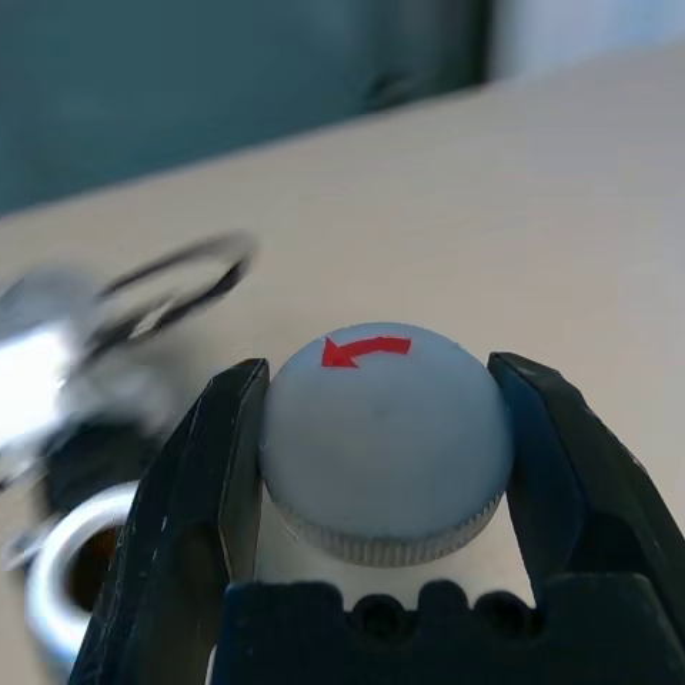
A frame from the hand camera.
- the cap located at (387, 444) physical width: 47 mm.
